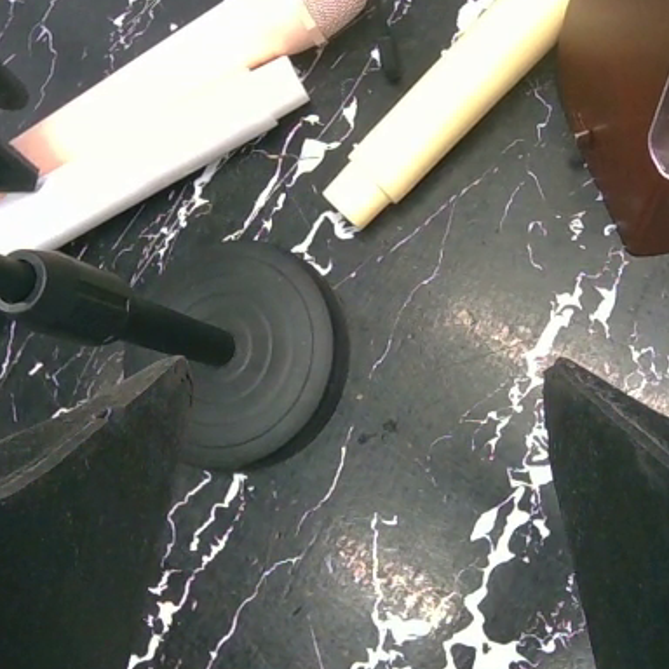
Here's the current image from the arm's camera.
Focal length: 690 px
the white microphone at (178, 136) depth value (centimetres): 34
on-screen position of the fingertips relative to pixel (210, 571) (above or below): above
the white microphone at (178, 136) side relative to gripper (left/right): left
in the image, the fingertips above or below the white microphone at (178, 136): below
